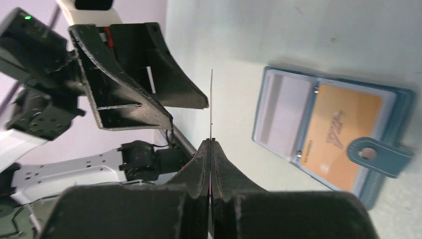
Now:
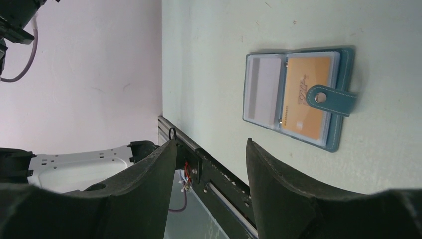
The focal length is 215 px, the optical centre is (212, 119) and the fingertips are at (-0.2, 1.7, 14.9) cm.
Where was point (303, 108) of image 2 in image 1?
[333, 149]
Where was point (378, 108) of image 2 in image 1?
out of view
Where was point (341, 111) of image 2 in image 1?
[389, 172]
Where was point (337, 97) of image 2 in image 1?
[388, 155]
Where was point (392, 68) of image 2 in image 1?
out of view
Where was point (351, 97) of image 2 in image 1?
[406, 158]
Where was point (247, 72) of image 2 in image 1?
[264, 88]
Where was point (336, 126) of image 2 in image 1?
[375, 183]
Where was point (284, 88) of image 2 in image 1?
[309, 118]
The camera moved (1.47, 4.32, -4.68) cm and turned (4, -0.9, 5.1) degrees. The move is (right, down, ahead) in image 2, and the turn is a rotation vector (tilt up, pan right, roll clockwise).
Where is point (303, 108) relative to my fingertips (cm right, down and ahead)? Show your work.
Same point in image 1: (333, 149)
Lens distortion: small
Without the rotation = (333, 149) rotated by (-4, 0.9, -5.1) degrees = (342, 153)
Parallax in y = 153 - 108 = 45 px
Pixels from centre = 153 - 119 = 34 px
Depth = (focal length * move down - pixels from centre * move ahead) / parallax = (215 * 4.32 - 34 * (-4.68)) / 45 = (928.8 - (-159.12)) / 45 = 1087.92 / 45 = 24.2 cm
Right of the camera = (x - centre x) * depth / focal length = (303 - 212) * 24.2 / 215 = 10.2 cm
Down from the camera = (y - centre y) * depth / focal length = (108 - 119) * 24.2 / 215 = -1.2 cm
From the fingertips = (right, down, depth) - fingertips = (10.2, -1.2, 24.2) - (-0.2, 1.7, 14.9) = (10.4, -2.9, 9.3) cm
Would closing now pinch that exact spot? no
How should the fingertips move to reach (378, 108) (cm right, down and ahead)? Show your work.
Same point in image 1: out of view, so can't triangulate
Estimated depth ~ 18.3 cm
Right of the camera ~ 14.3 cm
Down from the camera ~ -1.0 cm
From the fingertips = (right, down, depth) - fingertips = (14.3, -1.0, 18.3) - (-0.2, 1.7, 14.9) = (14.5, -2.7, 3.4) cm
Would closing now pinch that exact spot? no
